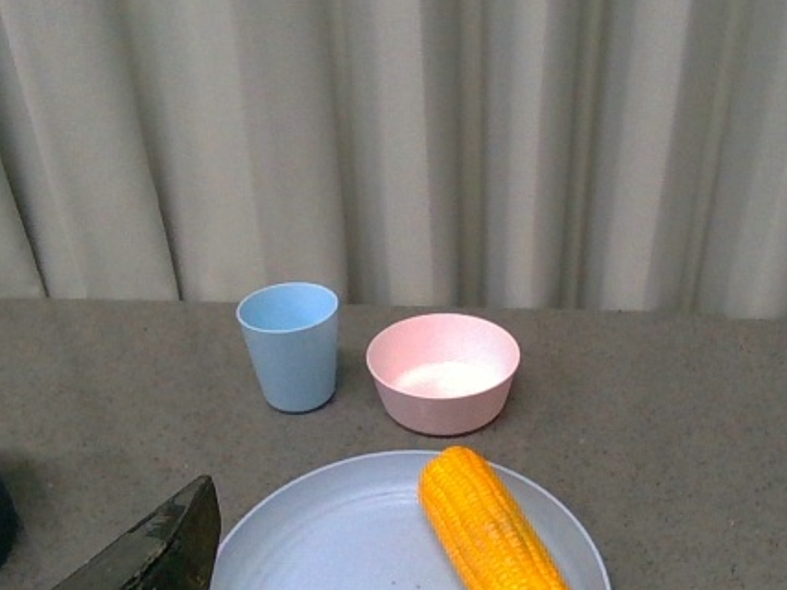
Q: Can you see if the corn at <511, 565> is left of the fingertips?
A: no
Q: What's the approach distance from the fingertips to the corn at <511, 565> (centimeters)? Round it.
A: 20 cm
